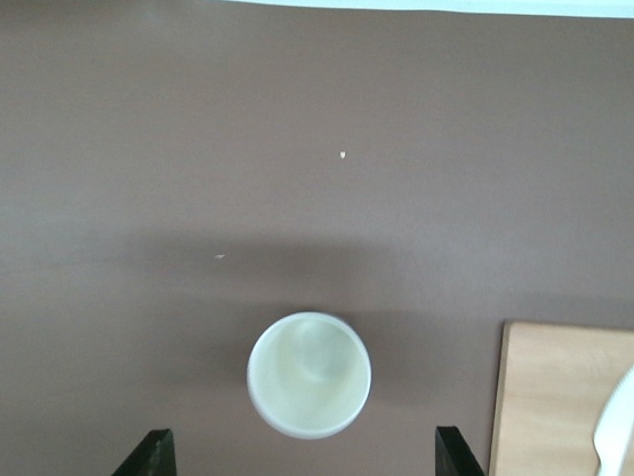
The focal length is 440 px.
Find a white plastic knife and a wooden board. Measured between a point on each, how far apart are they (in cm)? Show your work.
White plastic knife: pixel (619, 426), depth ≈ 32.1 cm
Wooden board: pixel (588, 402), depth ≈ 32.3 cm
Gap across the image ≈ 2.8 cm
Depth gap = 32.3 − 32.1 = 0.2 cm
Distance = √(gap across the image² + depth gap²) = √(2.8² + 0.2²) = 2.8 cm
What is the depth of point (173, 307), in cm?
36.0
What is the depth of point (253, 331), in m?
0.35
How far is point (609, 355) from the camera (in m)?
0.32
